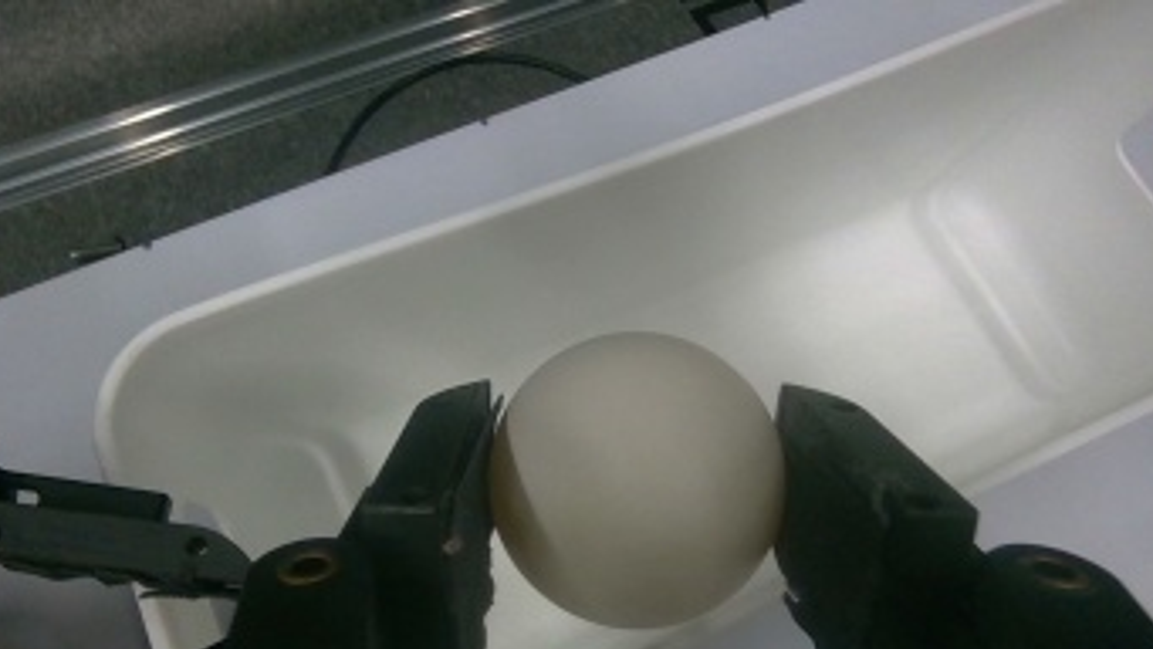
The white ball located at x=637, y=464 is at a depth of 9 centimetres.
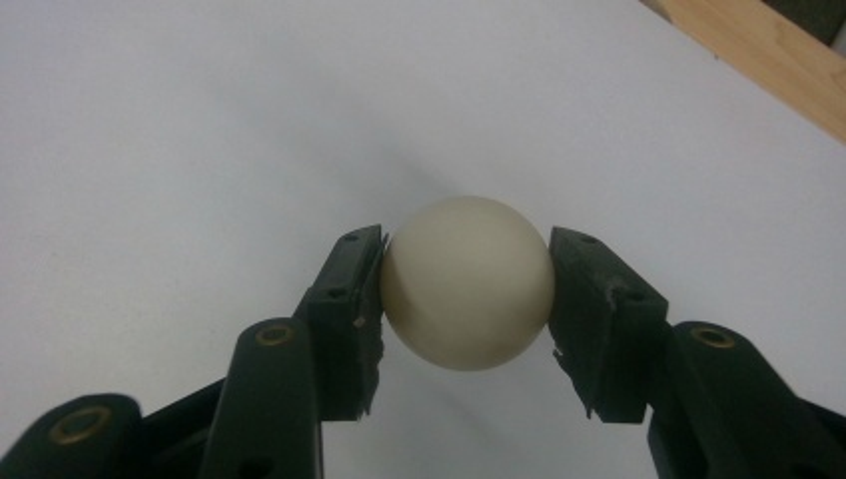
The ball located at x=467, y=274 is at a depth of 8 centimetres.
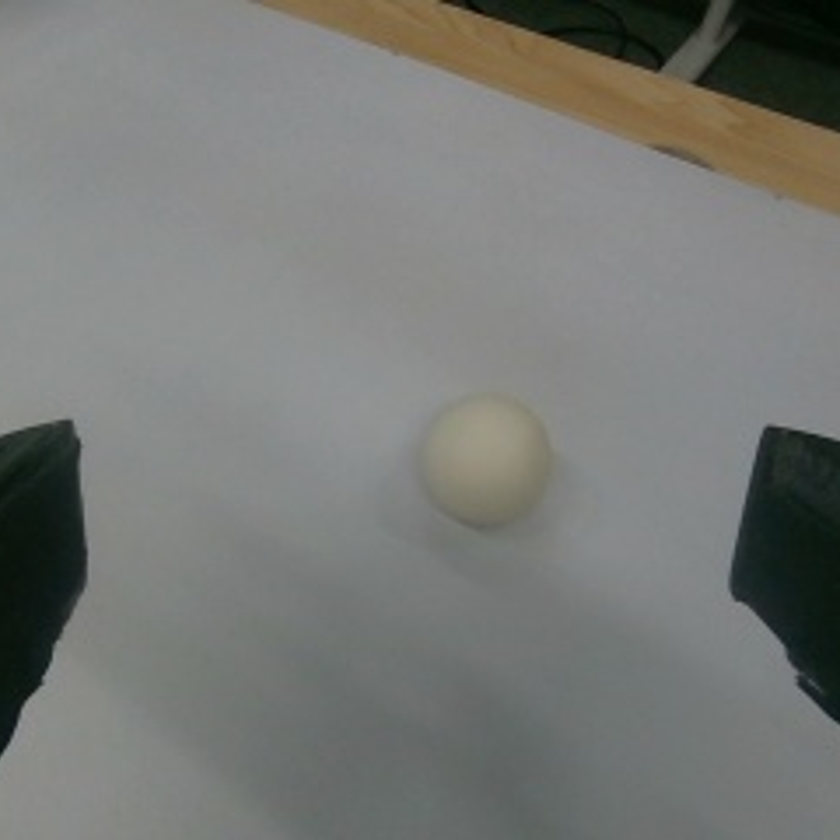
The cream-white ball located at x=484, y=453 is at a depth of 22 centimetres.
